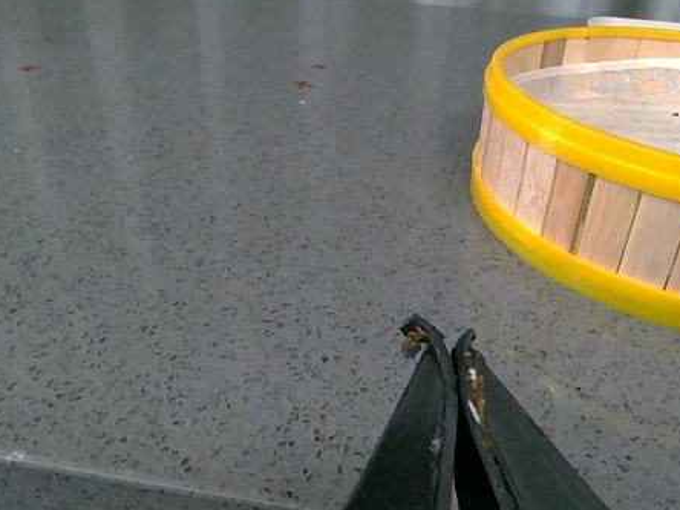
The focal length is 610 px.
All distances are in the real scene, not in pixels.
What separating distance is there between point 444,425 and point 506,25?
0.685 metres

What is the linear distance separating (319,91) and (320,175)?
0.144 meters

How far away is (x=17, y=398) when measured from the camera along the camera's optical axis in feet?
0.654

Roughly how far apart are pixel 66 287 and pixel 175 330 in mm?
55

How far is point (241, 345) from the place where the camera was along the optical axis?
0.219 metres

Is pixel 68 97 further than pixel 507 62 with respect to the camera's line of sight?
Yes

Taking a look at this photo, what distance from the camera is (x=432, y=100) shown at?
1.453 ft

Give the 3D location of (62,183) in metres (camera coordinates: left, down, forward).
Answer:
(0.142, -0.037, 0.323)

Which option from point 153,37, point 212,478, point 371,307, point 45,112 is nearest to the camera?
point 212,478

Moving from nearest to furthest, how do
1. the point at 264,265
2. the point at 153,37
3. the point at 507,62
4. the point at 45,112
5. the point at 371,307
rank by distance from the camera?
the point at 371,307, the point at 264,265, the point at 507,62, the point at 45,112, the point at 153,37

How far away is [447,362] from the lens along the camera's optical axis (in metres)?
0.091

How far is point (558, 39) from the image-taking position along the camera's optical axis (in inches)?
13.83

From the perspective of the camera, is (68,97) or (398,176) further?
(68,97)

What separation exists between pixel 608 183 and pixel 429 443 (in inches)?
6.87

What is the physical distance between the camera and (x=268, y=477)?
17.4 cm

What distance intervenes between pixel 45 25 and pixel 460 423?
0.654m

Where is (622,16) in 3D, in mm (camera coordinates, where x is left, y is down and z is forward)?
(-349, -296, 721)

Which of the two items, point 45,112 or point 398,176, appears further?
point 45,112

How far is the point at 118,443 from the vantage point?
0.185 metres

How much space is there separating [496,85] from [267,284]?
0.135m

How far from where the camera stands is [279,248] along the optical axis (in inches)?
10.71

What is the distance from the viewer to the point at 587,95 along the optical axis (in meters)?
0.363

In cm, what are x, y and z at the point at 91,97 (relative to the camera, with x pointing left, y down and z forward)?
(17.2, -11.0, 43.2)
